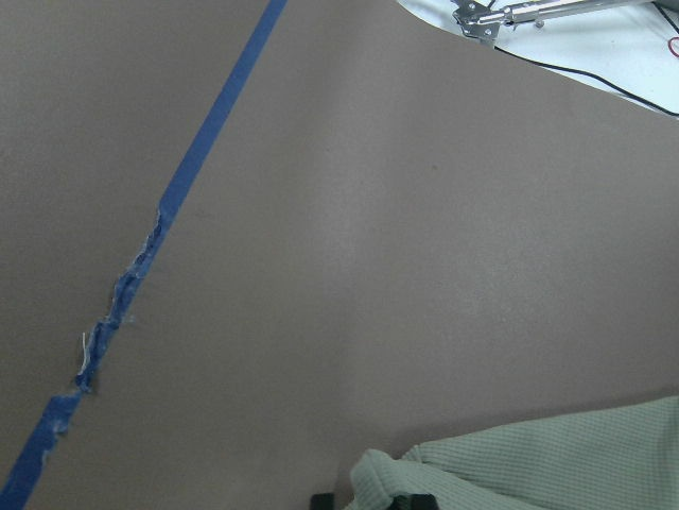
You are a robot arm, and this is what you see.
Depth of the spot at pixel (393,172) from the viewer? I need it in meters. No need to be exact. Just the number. 0.27
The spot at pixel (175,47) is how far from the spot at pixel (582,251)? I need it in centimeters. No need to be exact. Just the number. 26
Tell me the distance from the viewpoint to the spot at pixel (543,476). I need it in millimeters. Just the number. 214
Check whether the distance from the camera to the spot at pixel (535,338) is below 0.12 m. no
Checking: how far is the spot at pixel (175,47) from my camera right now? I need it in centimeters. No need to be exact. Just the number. 28
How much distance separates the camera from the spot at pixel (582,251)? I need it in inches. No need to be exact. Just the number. 11
